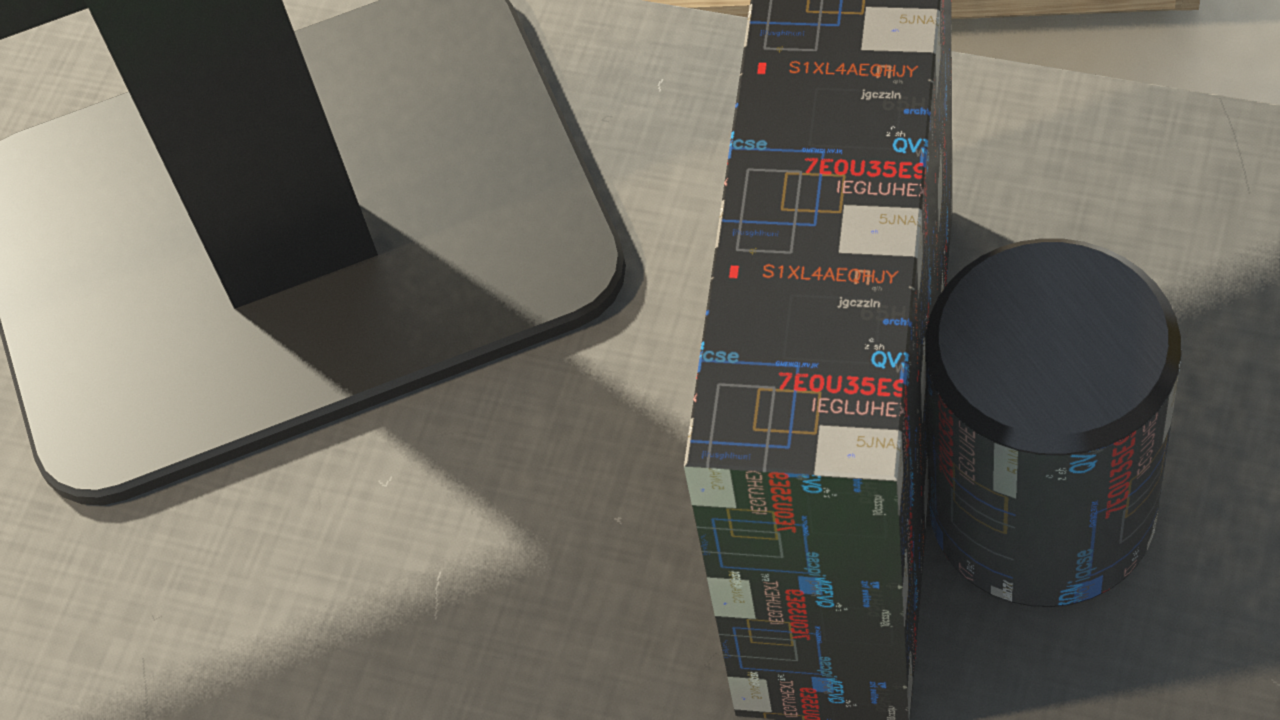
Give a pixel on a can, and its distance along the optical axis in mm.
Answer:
(1048, 418), 681 mm

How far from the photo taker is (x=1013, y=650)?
764mm

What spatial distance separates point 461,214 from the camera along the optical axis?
86.6 cm

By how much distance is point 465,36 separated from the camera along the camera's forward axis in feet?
2.982

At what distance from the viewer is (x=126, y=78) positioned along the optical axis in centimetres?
74.3

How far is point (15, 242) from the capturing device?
0.883 meters

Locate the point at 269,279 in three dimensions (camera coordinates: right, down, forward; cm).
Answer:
(-13.2, -2.9, 84.9)

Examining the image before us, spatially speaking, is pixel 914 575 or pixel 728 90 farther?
pixel 728 90

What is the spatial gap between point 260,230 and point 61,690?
169 mm

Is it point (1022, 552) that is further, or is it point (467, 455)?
point (467, 455)

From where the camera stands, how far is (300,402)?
2.730 ft

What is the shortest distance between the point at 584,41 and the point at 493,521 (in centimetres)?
20.7

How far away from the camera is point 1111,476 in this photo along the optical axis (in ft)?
2.289

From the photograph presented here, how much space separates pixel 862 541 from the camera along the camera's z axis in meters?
0.644

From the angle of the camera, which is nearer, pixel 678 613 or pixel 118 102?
pixel 678 613

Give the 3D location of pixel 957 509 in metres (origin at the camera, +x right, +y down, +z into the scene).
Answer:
(0.098, 0.046, 0.739)

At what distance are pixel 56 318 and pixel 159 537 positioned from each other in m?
0.097
